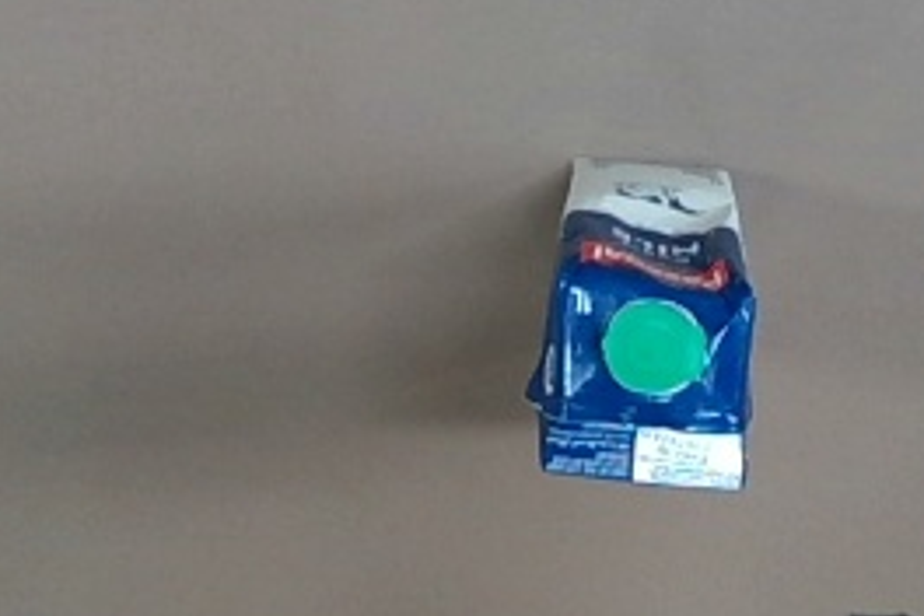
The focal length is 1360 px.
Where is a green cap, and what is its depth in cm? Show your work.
Pixel: (656, 344)
Endpoints: (603, 350), (708, 350)
Span in pixels = 708 − 603 = 105 px
Actual span ≈ 3.5 cm
Distance = focal length × actual span ÷ span in pixels = 1360 × 3.5 ÷ 105 = 45.3 cm
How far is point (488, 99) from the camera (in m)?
0.656
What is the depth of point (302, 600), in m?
0.697
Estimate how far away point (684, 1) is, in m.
0.646
